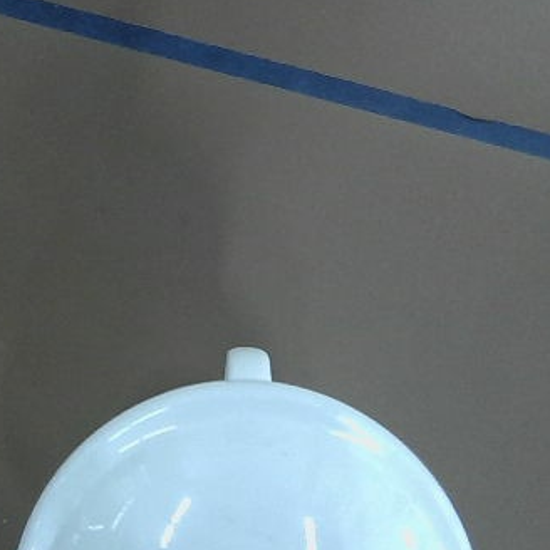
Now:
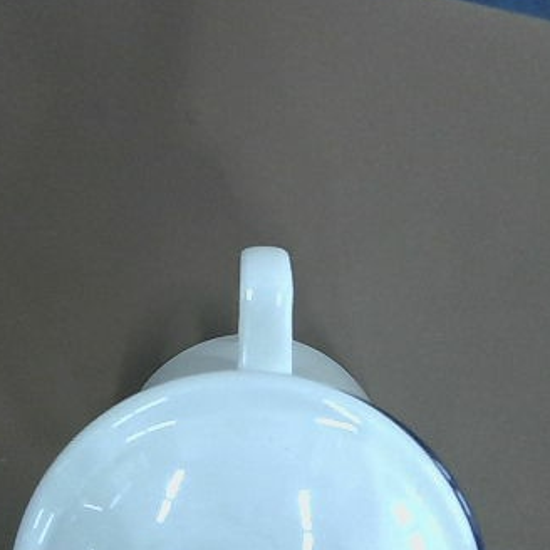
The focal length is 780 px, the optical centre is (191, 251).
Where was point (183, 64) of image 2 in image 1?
[179, 172]
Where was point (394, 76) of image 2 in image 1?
[364, 189]
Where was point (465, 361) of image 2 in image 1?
[421, 441]
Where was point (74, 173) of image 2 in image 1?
[79, 265]
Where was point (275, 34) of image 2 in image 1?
[261, 149]
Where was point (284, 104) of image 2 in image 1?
[267, 210]
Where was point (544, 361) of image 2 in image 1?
[490, 442]
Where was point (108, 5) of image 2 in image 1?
[114, 119]
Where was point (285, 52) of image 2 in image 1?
[269, 165]
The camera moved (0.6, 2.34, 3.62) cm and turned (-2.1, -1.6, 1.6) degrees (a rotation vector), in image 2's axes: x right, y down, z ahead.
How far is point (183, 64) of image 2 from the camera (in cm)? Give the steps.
In image 1: (179, 172)
Lens distortion: small
With the camera's turn undone = (179, 172) rotated by (2.1, 1.6, -1.6) degrees = (198, 143)
Parallax in y = 143 - 64 = 79 px
Pixels from centre = 143 - 251 = -108 px
Depth = (focal length * move down - pixels from centre * move ahead) / parallax = (780 * 2.34 - (-108) * 3.62) / 79 = (1825.2 - (-390.96)) / 79 = 2216.16 / 79 = 28.1 cm
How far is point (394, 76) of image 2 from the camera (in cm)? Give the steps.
In image 1: (364, 189)
Lens distortion: small
With the camera's turn undone = (364, 189) rotated by (2.1, 1.6, -1.6) degrees = (385, 154)
Parallax in y = 154 - 76 = 78 px
Pixels from centre = 154 - 251 = -97 px
Depth = (focal length * move down - pixels from centre * move ahead) / parallax = (780 * 2.34 - (-97) * 3.62) / 78 = (1825.2 - (-351.14)) / 78 = 2176.34 / 78 = 27.9 cm
